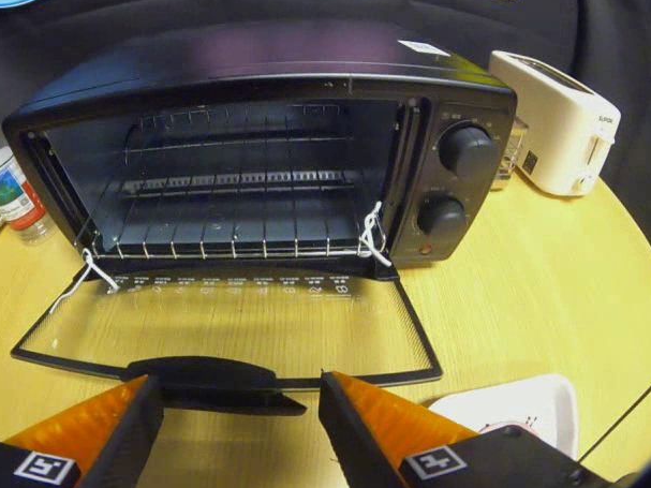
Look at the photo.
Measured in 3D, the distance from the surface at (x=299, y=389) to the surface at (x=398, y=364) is 80mm.
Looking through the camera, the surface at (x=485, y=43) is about 545mm away.
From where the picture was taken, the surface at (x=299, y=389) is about 220mm away.
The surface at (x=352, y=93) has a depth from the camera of 160mm.
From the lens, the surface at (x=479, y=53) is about 565mm away.
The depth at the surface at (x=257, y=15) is 440mm.
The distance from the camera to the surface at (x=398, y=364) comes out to 250mm.
